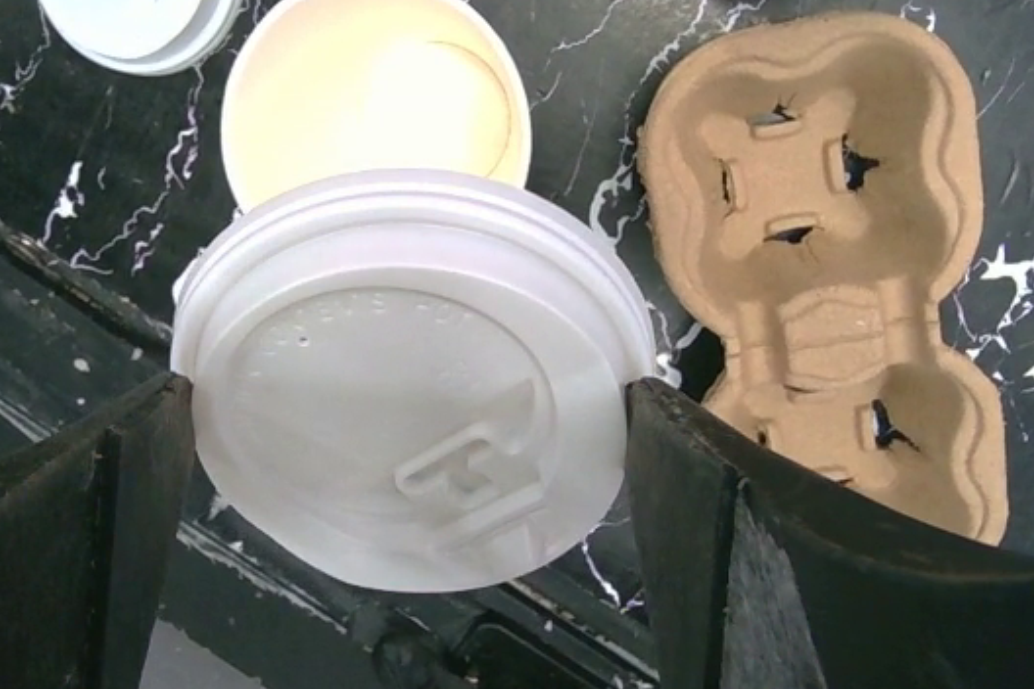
In this picture, how far from the camera is the tan pulp cup carrier?
Maybe 31.8 cm.
depth of the white lid located at (x=412, y=323)
Its depth is about 13.7 cm.
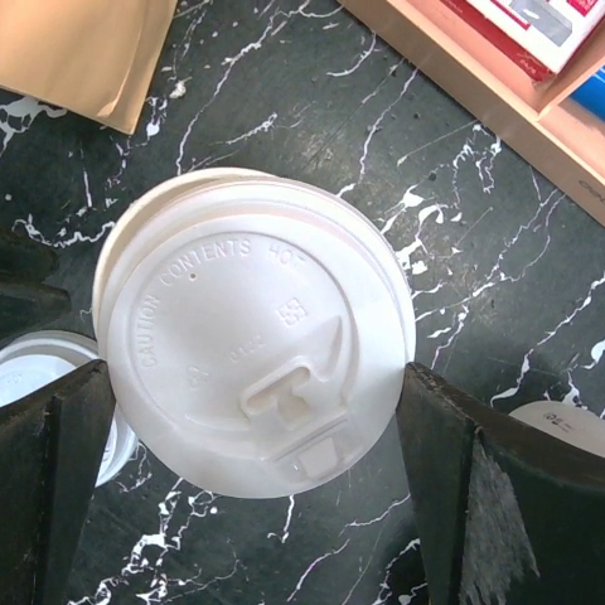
In this picture, how far from the camera is the white lid located at (x=255, y=308)?
Maybe 14.0 cm.
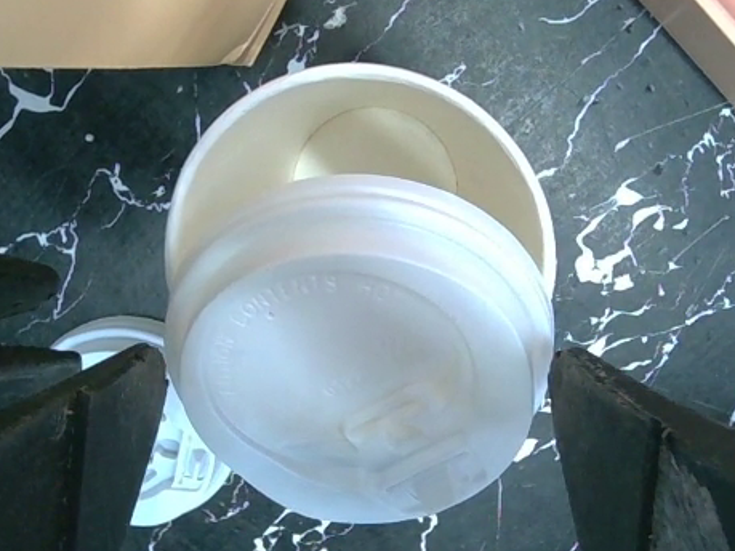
In this picture, how far from the camera is the lid located at (x=361, y=314)?
Maybe 14.1 cm.
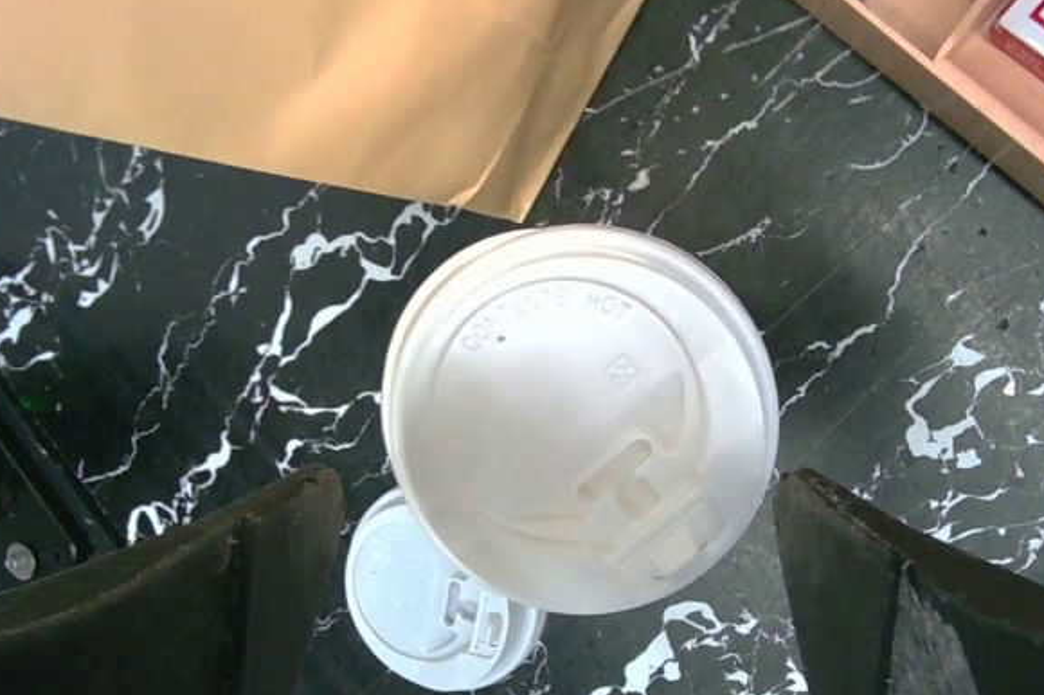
In this picture, how far from the camera is the white lid located at (x=578, y=391)?
Maybe 17.1 cm.
